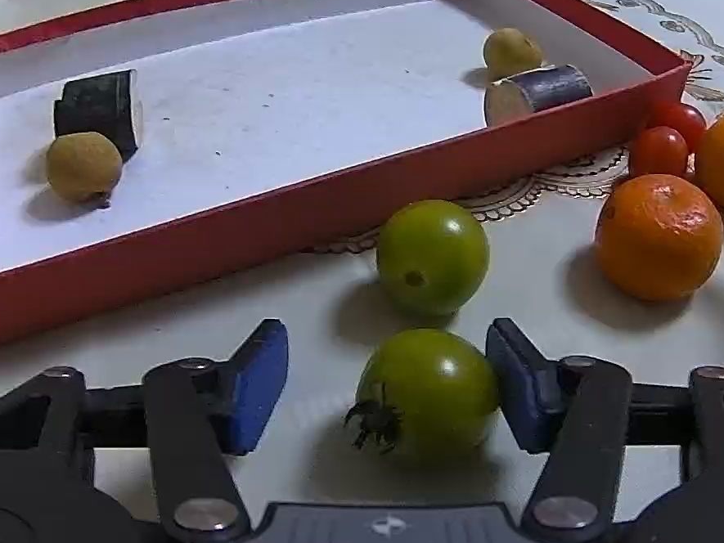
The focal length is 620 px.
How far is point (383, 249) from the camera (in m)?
0.174
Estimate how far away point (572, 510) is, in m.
0.060
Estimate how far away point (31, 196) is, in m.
0.222
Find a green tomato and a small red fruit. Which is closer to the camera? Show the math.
Green tomato: at (426, 393), depth ≈ 12.7 cm
Small red fruit: at (658, 150), depth ≈ 22.4 cm
Comparison: 12.7 < 22.4
Answer: green tomato
